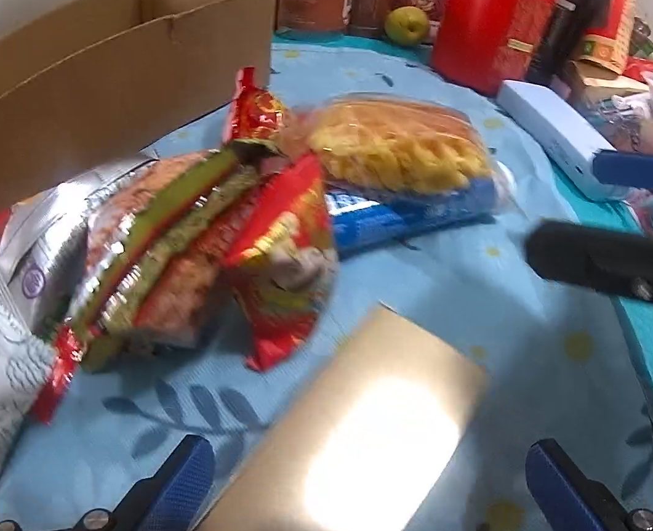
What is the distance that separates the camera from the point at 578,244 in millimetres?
80

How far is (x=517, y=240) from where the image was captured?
0.193m

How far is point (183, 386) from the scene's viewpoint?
0.131 metres

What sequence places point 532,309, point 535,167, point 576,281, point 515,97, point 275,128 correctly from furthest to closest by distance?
point 515,97
point 535,167
point 275,128
point 532,309
point 576,281

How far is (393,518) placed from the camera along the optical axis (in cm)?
8.5

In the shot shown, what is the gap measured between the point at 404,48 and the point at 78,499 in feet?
1.585

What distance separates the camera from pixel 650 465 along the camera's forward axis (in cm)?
10.9

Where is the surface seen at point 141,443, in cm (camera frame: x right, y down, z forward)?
(-7.0, 6.1, 11.5)

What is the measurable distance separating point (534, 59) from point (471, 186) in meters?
0.332

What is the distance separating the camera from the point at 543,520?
0.103 meters

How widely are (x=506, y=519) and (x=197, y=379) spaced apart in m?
0.129

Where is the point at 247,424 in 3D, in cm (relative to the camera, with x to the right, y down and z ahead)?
(-2.9, 5.6, 12.4)

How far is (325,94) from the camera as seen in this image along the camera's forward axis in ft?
0.909

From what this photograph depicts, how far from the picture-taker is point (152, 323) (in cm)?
9.5

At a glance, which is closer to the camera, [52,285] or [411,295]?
[52,285]

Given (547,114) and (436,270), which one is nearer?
(436,270)

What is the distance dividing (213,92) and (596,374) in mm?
288

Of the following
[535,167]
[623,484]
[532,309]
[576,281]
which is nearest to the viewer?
[576,281]

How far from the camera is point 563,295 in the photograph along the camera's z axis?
0.552ft

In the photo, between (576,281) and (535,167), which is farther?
(535,167)

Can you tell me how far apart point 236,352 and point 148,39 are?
0.178 metres

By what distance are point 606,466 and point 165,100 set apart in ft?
1.028

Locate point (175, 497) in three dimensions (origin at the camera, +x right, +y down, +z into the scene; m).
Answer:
(-0.040, 0.056, 0.077)
